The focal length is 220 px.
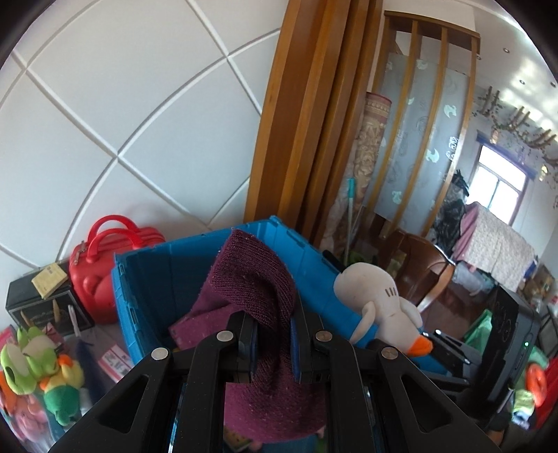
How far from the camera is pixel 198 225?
0.751m

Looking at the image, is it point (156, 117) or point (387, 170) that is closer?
point (156, 117)

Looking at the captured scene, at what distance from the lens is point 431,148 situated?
3.222 ft

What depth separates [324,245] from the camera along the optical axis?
123.8cm

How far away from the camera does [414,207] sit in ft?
3.852

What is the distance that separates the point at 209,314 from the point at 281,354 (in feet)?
0.187

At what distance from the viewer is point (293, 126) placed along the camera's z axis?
0.655 meters

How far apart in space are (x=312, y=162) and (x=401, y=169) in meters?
0.762

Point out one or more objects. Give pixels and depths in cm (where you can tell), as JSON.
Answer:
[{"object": "black box", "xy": [38, 303]}, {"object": "red case", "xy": [111, 265]}, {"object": "maroon knitted cloth", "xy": [258, 292], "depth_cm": 9.6}]

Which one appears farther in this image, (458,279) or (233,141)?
(458,279)

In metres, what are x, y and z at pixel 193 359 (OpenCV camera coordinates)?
(-0.028, 0.041, 0.061)

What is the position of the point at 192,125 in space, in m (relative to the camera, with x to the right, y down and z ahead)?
(-0.242, -0.328, 0.535)

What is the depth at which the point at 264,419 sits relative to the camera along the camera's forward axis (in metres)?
0.089

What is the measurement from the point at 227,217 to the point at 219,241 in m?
0.356

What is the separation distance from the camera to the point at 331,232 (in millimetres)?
1221

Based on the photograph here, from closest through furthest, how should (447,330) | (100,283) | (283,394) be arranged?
(283,394) < (100,283) < (447,330)

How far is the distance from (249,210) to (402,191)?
1.040 m

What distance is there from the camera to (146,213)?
57.4cm
